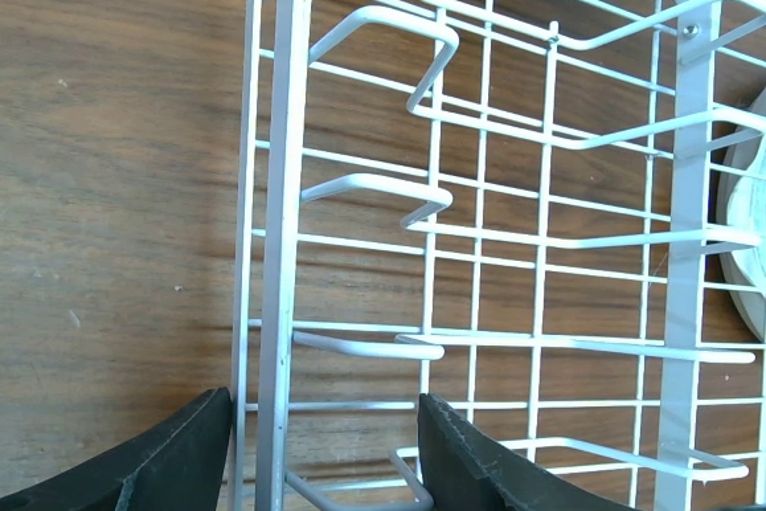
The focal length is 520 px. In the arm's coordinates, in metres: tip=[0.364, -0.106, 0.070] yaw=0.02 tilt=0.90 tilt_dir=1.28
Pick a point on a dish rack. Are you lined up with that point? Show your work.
Dish rack: pixel (691, 23)
Where the gripper would land if lowered vertically: (276, 380)
Offset right in the picture: about 0.154 m
Offset up in the picture: about 0.142 m
Picture right, in the arm's axes = (cos(yaw), sin(yaw)) = (cos(0.02), sin(0.02)) = (1.000, 0.020)
Picture up, in the arm's axes = (-sin(yaw), cos(yaw)) = (-0.020, 1.000)
Move = offset right * picture right + offset up * picture up = 0.154 * (1.000, 0.020) + 0.142 * (-0.020, 1.000) = (0.151, 0.145) m
Goal = tip + move = (0.364, -0.106) + (0.151, 0.145) = (0.515, 0.039) m
Length of the move = sqrt(0.151^2 + 0.145^2) = 0.209 m
Lined up (within 0.02 m)? 0.209 >= 0.02, so no
